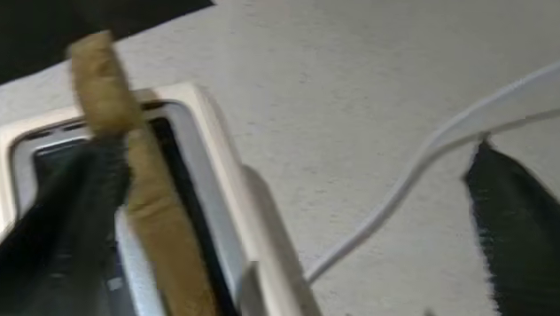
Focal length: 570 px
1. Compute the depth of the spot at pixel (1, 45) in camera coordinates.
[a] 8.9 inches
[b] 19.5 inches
[b] 19.5 inches
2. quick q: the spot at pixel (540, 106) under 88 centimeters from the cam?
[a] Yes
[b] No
[a] Yes
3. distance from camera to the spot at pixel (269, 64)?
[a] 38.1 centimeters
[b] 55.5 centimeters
[b] 55.5 centimeters
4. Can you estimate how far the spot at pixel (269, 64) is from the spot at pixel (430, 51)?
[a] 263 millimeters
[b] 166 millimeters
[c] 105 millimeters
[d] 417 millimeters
[b] 166 millimeters
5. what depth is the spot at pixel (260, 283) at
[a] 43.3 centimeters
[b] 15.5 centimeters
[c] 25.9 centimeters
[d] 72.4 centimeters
[c] 25.9 centimeters
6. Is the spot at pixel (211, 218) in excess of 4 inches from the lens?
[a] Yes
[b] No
[a] Yes
